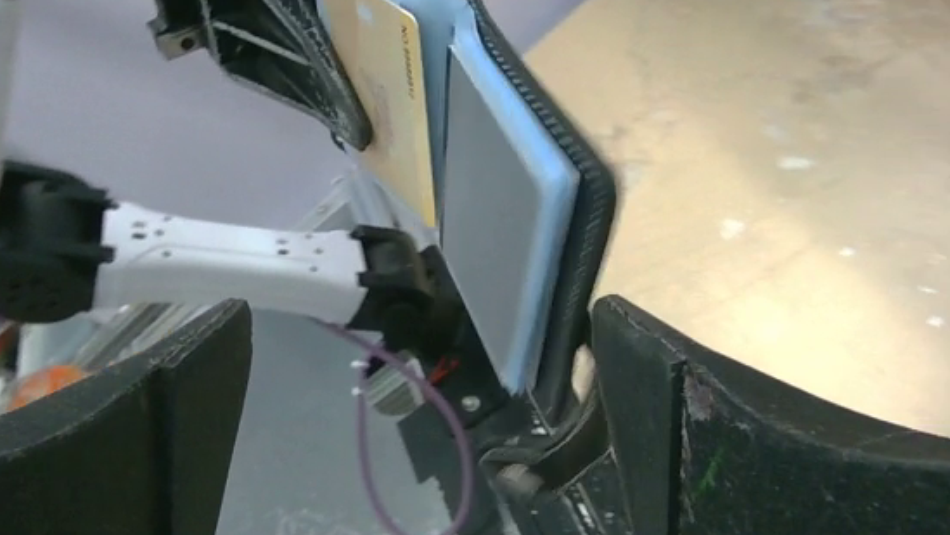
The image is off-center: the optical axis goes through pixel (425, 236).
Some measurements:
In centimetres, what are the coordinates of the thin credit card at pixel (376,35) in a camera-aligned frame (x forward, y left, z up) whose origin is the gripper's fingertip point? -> [5.4, 1.3, 7.6]
